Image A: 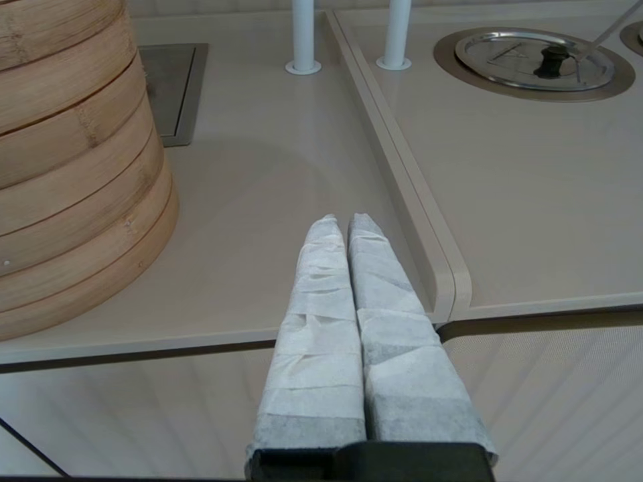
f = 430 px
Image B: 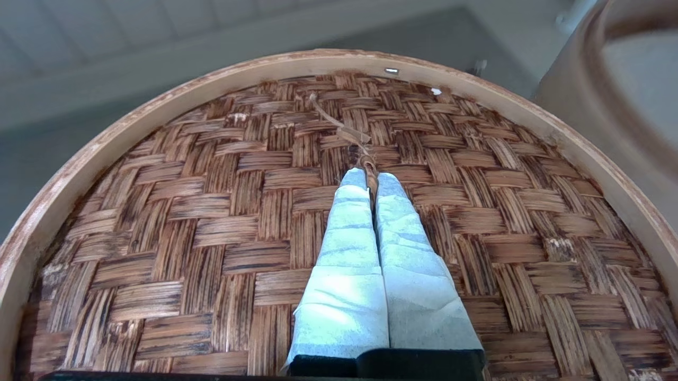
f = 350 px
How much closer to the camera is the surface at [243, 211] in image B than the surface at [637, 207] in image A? 0.214 metres
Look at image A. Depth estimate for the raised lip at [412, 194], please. 0.356 metres
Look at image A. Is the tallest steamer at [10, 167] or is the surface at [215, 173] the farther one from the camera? The surface at [215, 173]
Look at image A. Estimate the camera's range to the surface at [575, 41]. 0.618 metres
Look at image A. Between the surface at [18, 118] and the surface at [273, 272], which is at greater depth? The surface at [273, 272]
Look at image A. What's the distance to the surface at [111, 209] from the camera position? 0.303 metres
